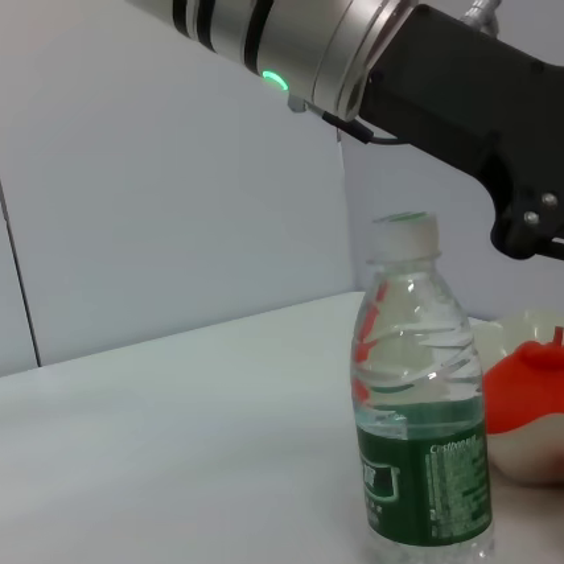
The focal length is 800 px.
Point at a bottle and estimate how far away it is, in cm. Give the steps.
Location: (418, 402)
Opposite edges: (354, 409), (483, 399)
Span in pixels = sqrt((483 - 354)^2 + (409 - 399)^2) = 129 px
Actual span: about 5.9 cm
Distance from the camera = focal length * actual span / span in pixels = 800 * 5.9 / 129 = 36.6 cm
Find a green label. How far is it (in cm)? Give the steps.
Location: (427, 488)
Opposite edges: (364, 489), (487, 484)
Span in pixels = sqrt((487 - 364)^2 + (489 - 484)^2) = 123 px
Actual span: about 5.7 cm
Distance from the camera = focal length * actual span / span in pixels = 800 * 5.7 / 123 = 37.1 cm
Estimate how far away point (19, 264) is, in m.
0.87
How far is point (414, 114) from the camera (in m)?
0.33
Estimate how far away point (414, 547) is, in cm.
38.5
